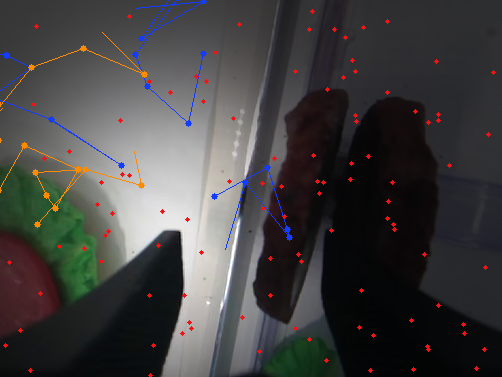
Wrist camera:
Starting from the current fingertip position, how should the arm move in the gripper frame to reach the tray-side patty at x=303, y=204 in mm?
15 mm right, 20 mm up and 5 mm back

